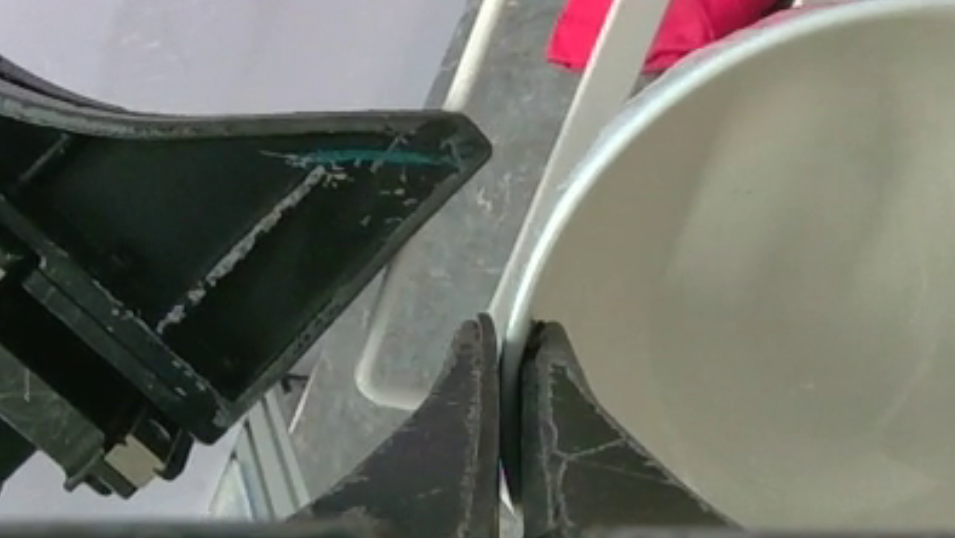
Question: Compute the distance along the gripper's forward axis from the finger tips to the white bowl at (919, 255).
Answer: 0.019 m

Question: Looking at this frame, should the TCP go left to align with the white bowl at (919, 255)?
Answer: no

